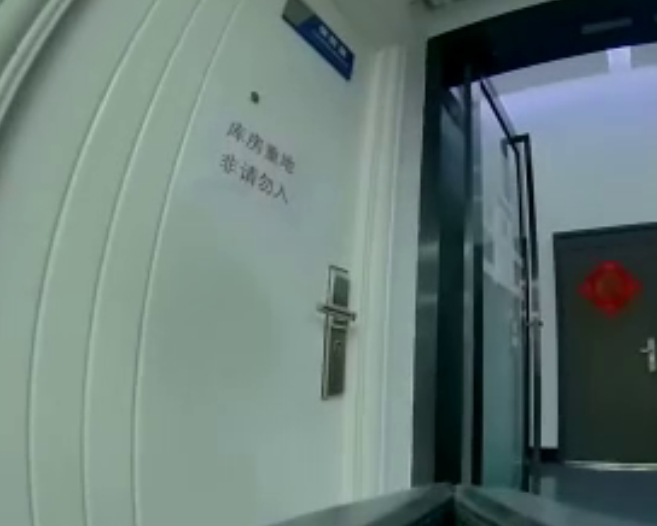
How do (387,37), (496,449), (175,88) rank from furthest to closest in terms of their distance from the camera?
(387,37)
(496,449)
(175,88)

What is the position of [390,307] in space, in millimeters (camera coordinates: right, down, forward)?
(175, 130, 1050)

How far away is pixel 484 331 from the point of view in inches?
46.50

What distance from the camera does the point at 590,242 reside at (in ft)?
9.881

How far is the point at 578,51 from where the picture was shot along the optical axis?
1.293 metres

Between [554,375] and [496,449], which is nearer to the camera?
[496,449]

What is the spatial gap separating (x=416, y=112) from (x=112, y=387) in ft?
4.372

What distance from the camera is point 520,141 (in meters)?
1.894

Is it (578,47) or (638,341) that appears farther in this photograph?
(638,341)

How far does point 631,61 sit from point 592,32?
3.235m

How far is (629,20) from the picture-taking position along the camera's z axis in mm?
1054

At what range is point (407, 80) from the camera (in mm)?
1353

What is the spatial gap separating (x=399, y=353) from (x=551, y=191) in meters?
3.310

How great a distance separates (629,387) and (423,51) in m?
3.265

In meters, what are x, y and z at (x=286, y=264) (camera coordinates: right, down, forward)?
(-0.096, 0.002, 0.859)

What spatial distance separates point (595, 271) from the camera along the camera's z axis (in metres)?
2.917

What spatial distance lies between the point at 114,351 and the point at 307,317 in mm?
432

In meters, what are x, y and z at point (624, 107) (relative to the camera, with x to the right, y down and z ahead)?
(3.163, -1.908, 3.075)

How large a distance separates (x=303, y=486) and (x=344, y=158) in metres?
0.869

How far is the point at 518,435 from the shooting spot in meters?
1.396

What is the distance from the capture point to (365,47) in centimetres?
122.1

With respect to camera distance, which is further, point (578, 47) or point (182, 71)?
point (578, 47)

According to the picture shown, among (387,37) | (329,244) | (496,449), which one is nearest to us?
(329,244)
